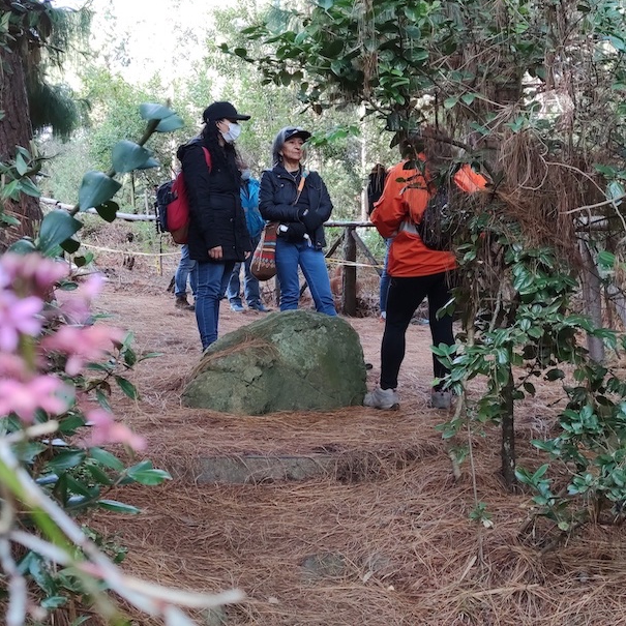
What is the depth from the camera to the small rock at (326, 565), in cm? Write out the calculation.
Opposite edges: (299, 566), (347, 565)
Physical size across the line of sight ≈ 16.4 cm
Apparent size = √((347 − 299)² + (566 − 565)²) = 48 px
Focal length ≈ 910 px
Depth = focal length × physical size ÷ apparent size = 910 × 16.4 ÷ 48 = 310.9 cm
